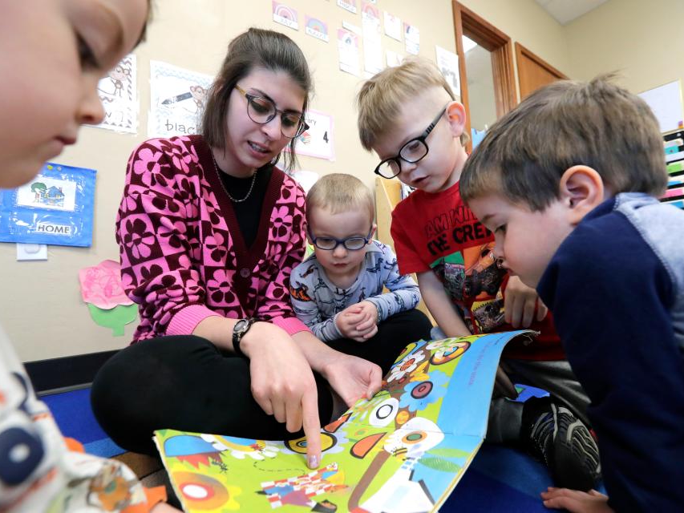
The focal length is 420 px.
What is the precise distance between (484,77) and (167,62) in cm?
247

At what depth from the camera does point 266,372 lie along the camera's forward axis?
0.51 m

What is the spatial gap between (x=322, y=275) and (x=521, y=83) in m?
2.45

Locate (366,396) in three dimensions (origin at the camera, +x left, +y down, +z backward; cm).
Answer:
(-4, 22, -64)

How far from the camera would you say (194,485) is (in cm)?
35

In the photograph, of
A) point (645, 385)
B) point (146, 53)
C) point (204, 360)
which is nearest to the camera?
point (645, 385)

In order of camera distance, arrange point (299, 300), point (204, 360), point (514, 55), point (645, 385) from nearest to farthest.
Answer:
point (645, 385) → point (204, 360) → point (299, 300) → point (514, 55)

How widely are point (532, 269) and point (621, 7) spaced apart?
352 cm

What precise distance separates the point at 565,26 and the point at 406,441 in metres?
3.90

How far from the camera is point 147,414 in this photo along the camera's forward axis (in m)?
0.50

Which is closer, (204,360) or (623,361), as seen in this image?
(623,361)

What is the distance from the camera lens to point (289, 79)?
0.75m

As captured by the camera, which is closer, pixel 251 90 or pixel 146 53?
pixel 251 90

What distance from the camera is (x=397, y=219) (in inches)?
36.8

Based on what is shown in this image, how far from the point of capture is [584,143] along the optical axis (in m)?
0.47

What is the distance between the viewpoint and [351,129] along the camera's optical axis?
1789 mm

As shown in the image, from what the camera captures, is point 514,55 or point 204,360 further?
point 514,55

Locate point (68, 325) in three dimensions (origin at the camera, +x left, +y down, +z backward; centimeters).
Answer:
(74, 19, -113)

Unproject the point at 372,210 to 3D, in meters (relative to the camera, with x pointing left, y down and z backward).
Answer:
(-0.07, -0.11, -0.99)

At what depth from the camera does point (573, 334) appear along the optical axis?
39 cm

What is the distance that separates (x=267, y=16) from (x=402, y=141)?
1.05 metres

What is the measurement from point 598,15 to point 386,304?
3438mm

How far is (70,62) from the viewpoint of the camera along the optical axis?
240 mm
